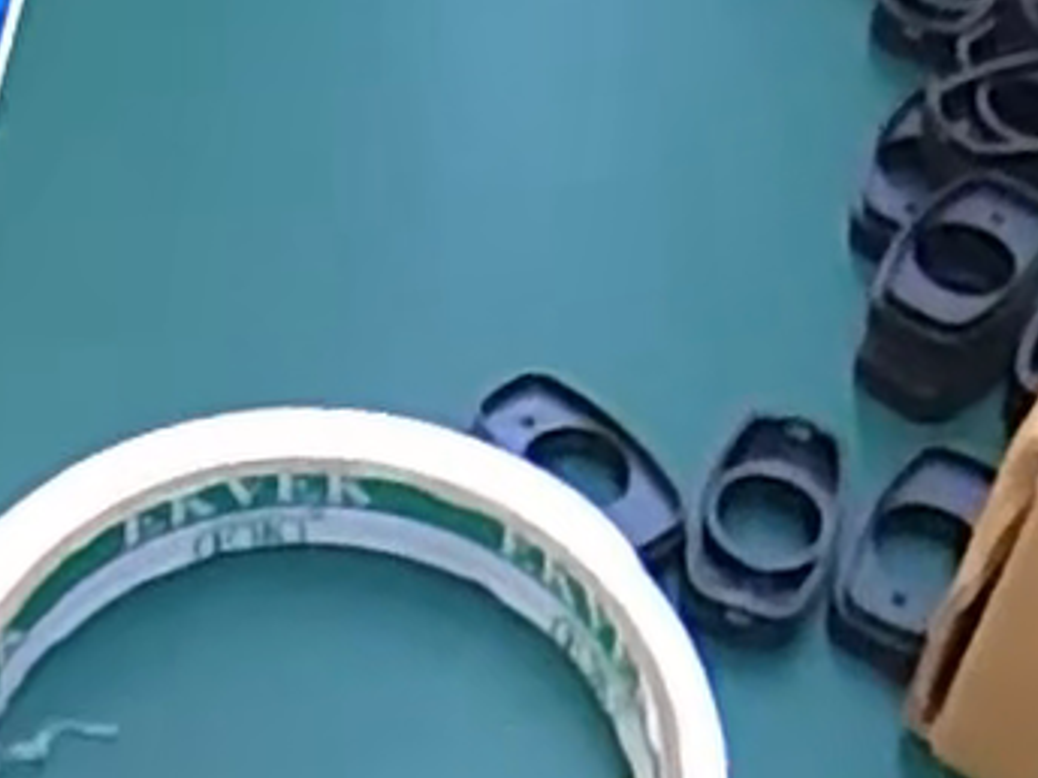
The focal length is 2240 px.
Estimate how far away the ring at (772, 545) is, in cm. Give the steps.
Edge pixels: (782, 414), (743, 649)
Actual size ≈ 3.0 cm
Apparent size = √((782 - 743)² + (649 - 414)²) = 238 px
Distance from the camera = focal length · actual size / apparent size = 2240 · 3.0 / 238 = 28.2 cm
